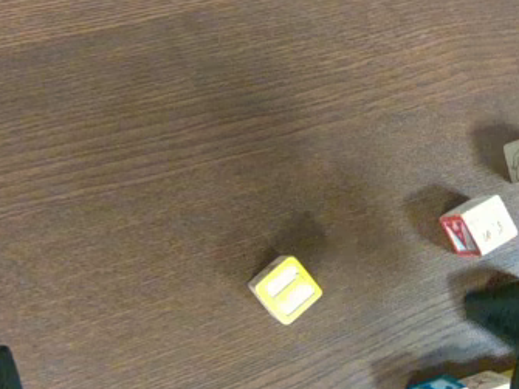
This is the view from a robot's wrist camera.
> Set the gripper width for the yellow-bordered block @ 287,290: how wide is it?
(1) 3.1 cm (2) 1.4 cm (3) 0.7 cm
(1) 3.1 cm
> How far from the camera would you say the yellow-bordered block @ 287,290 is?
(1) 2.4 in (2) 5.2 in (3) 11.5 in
(3) 11.5 in
